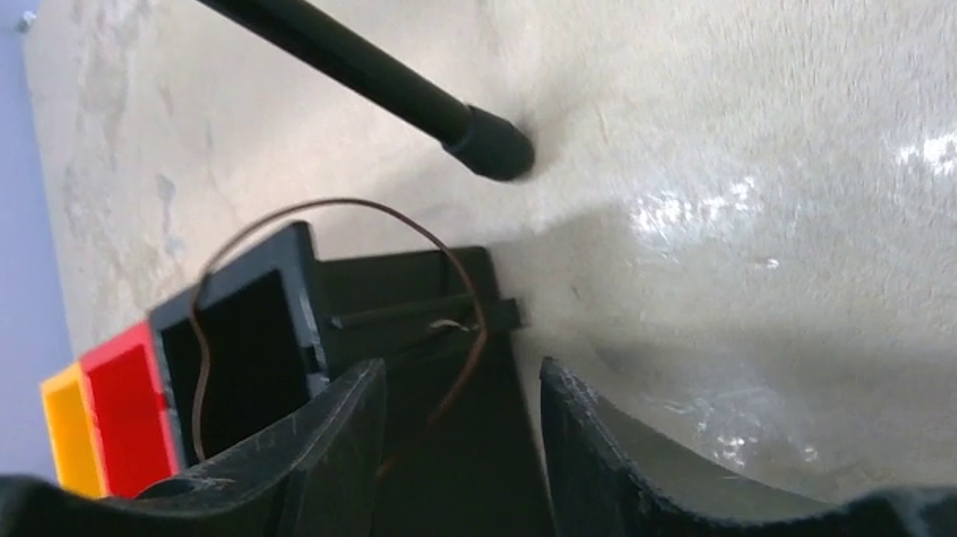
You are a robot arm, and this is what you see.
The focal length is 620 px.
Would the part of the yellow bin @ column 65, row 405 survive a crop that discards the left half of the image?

no

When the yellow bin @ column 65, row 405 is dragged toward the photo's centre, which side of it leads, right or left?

right

